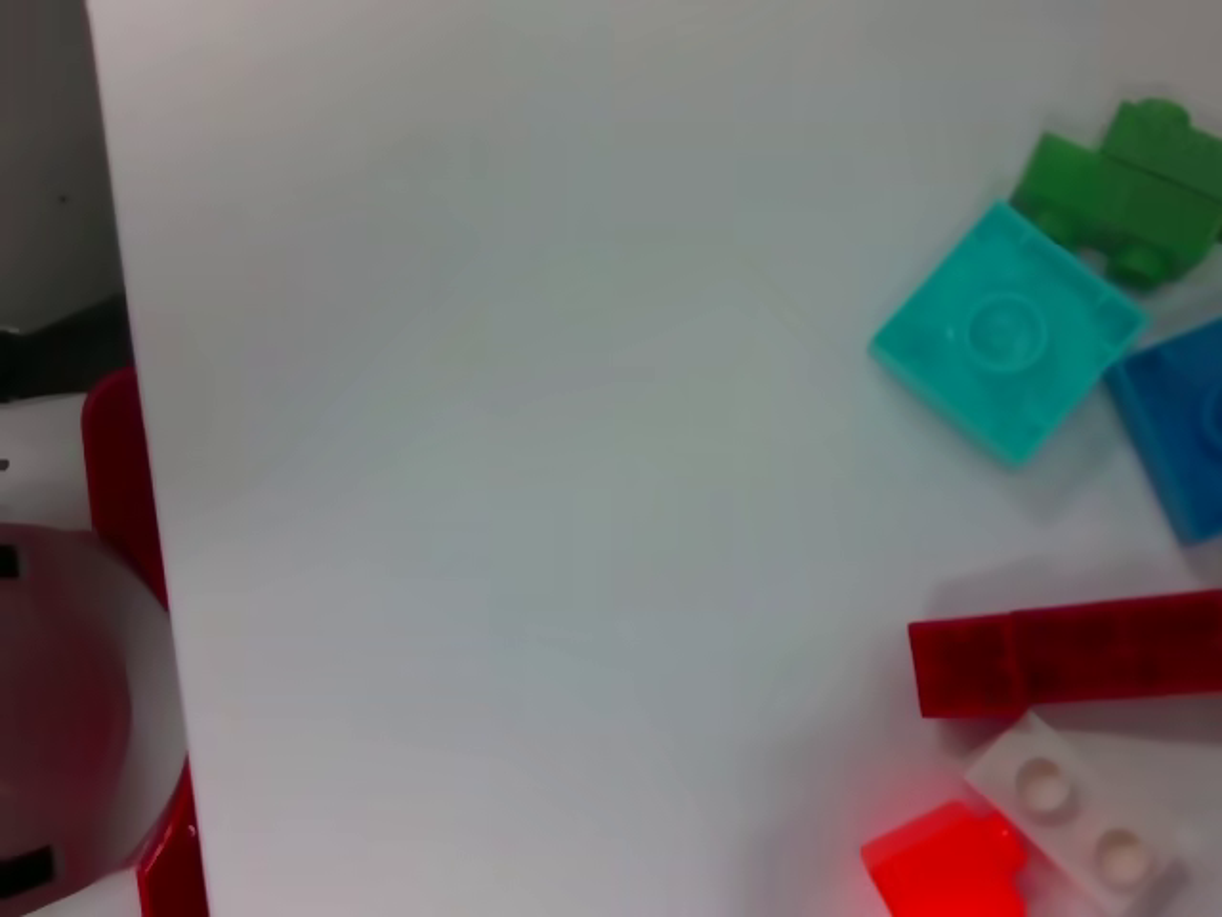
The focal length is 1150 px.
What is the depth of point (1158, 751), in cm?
19.0
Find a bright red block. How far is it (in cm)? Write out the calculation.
Pixel: (948, 866)
Endpoints: (862, 857), (1026, 857)
Apparent size = 1026 - 862 = 164 px
Actual size ≈ 2.5 cm
Depth = focal length × actual size / apparent size = 1150 × 2.5 / 164 = 17.5 cm
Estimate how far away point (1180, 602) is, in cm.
18.2
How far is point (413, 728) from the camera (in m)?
0.204
